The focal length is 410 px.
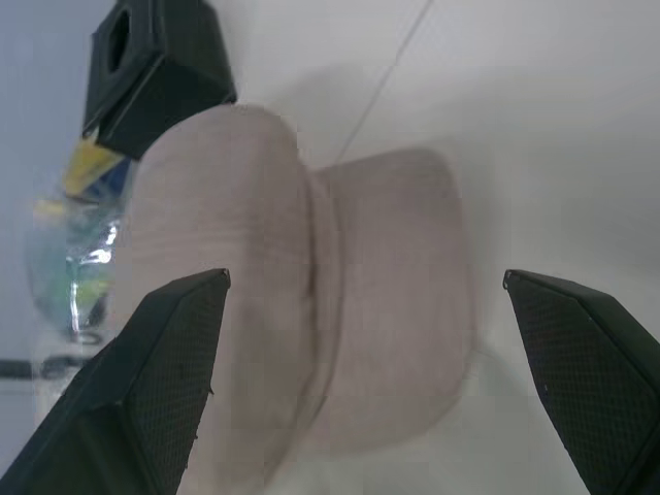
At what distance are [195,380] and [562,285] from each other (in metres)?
0.078

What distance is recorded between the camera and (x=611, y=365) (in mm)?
67

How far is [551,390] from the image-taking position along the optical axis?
85 mm

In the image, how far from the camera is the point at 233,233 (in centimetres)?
13.9

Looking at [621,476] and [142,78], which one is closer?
[621,476]

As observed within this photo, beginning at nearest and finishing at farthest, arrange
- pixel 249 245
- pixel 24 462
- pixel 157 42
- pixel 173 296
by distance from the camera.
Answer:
pixel 24 462 → pixel 173 296 → pixel 249 245 → pixel 157 42

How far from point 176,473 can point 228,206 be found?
91mm

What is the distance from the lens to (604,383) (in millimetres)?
68

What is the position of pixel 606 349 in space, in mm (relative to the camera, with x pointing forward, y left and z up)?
(68, -47, -17)

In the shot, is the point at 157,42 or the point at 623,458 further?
the point at 157,42

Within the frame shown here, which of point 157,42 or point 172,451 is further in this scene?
point 157,42

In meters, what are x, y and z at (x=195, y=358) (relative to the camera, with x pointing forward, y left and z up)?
(0.081, 0.027, -0.022)

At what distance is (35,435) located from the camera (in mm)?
53

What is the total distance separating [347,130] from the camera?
0.246 m

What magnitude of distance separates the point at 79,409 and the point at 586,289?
0.090m

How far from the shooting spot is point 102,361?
2.46 inches

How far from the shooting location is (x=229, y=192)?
0.147 metres

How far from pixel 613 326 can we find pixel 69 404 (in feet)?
0.284

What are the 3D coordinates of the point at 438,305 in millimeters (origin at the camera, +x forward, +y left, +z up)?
(153, -41, -21)

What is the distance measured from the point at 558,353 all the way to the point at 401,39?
0.712 feet

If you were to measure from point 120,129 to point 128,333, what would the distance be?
39.1cm

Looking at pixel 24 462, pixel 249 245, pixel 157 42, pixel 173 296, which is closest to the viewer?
pixel 24 462

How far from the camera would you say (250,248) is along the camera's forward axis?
137mm
